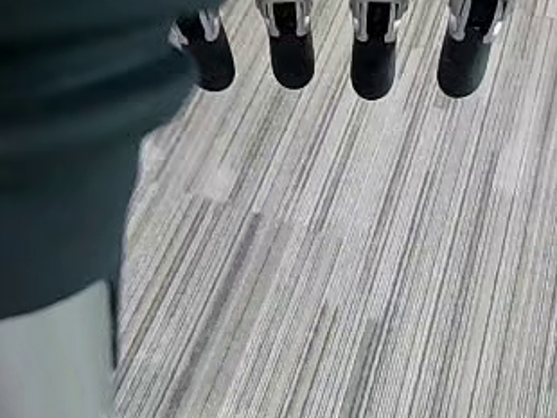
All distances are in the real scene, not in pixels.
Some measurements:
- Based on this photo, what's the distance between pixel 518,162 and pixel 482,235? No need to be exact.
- 120 mm.
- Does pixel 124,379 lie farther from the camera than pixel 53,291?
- Yes.
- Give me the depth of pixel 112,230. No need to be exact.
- 70 mm.
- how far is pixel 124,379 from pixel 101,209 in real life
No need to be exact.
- 604 mm.
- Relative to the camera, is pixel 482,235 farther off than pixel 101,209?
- Yes.
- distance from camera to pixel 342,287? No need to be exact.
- 654 mm.
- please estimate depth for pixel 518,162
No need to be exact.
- 716 mm.
